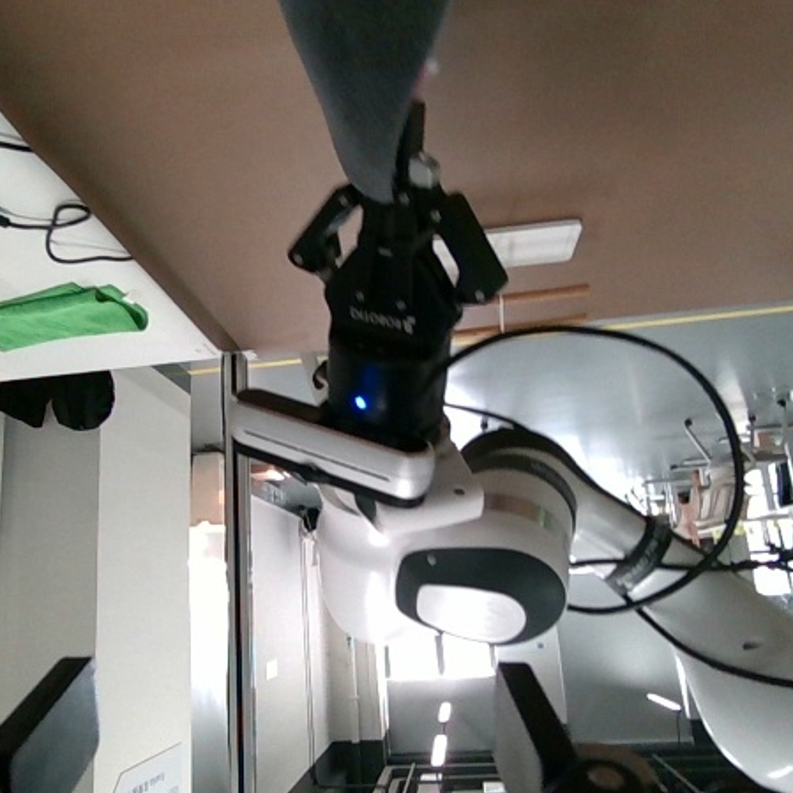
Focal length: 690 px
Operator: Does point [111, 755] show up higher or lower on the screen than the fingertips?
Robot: lower
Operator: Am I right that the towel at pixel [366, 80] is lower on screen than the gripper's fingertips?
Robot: no
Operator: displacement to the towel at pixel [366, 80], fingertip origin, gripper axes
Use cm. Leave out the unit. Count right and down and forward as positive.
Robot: (2.1, -19.8, 16.6)
